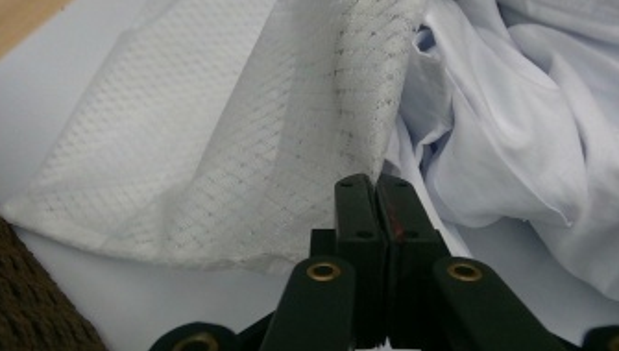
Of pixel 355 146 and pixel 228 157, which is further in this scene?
pixel 228 157

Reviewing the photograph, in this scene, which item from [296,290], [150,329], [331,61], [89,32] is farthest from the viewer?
[89,32]

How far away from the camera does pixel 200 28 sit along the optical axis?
0.864ft

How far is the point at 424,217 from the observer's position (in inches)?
3.25

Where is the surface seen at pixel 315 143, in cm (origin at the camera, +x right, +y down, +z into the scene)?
(0.2, -1.2, 14.5)

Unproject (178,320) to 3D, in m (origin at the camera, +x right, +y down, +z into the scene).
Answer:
(-0.068, 0.075, 0.209)

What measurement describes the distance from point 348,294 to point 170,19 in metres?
0.251

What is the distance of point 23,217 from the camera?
24.1 cm

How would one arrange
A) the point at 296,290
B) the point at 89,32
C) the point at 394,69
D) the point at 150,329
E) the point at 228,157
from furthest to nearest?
the point at 89,32
the point at 150,329
the point at 228,157
the point at 394,69
the point at 296,290

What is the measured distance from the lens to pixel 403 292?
7.5cm

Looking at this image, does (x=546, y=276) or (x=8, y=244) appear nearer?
(x=546, y=276)

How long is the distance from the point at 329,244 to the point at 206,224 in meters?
0.110

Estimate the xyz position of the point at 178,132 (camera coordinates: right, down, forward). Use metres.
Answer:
(-0.077, -0.025, 0.243)

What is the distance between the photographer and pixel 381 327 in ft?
0.254

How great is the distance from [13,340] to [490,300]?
0.584 feet

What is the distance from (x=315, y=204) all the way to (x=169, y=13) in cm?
19.0

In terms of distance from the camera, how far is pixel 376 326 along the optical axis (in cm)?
7.7

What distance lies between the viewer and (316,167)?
14.4 cm

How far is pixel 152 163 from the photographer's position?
23.7cm

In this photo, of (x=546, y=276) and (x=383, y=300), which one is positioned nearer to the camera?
(x=383, y=300)

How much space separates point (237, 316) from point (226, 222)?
0.057m

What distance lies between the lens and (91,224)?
8.99 inches
